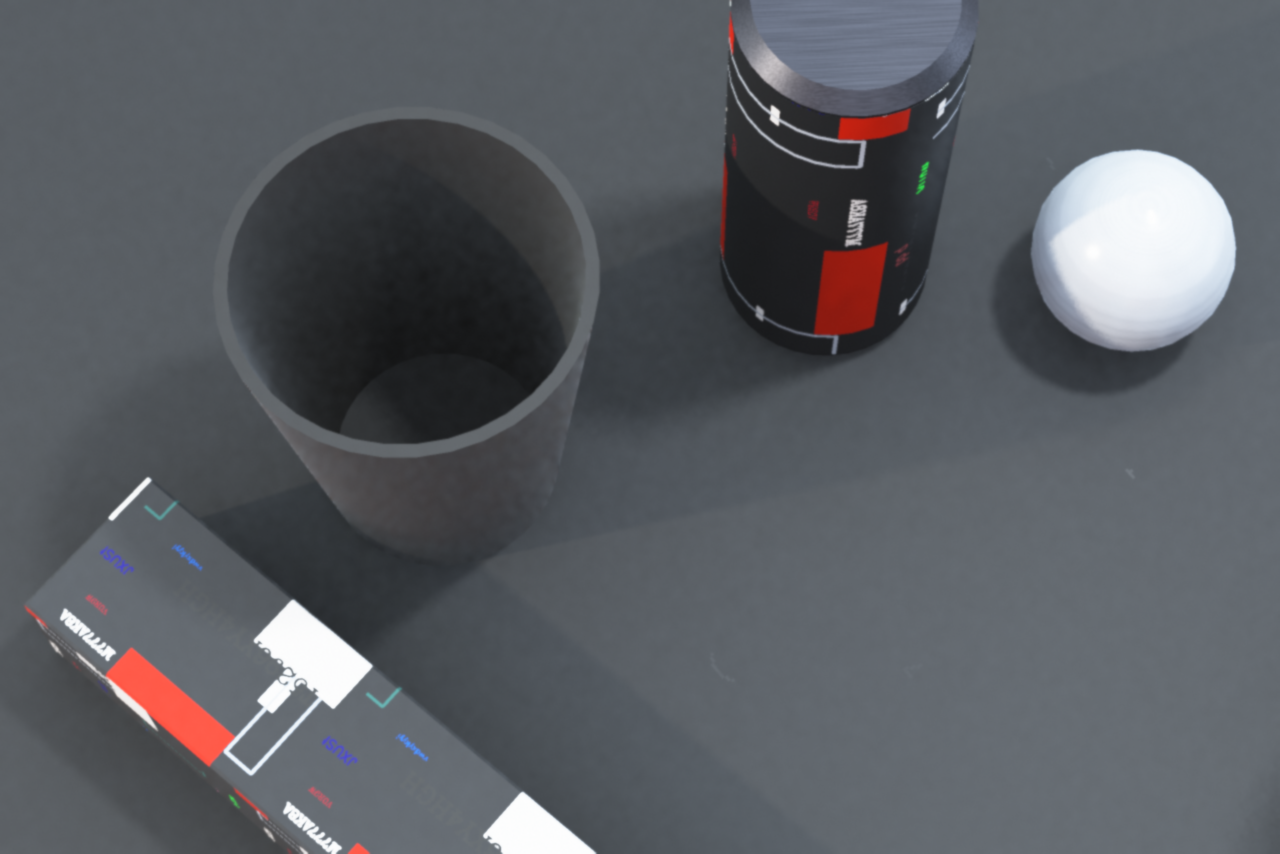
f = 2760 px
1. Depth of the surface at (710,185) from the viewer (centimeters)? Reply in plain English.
Depth: 71.9 centimetres.
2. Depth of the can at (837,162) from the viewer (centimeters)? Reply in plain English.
Depth: 59.9 centimetres.
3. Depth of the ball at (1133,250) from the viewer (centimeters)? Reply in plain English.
Depth: 65.9 centimetres.
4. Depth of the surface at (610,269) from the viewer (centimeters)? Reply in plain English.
Depth: 71.0 centimetres.
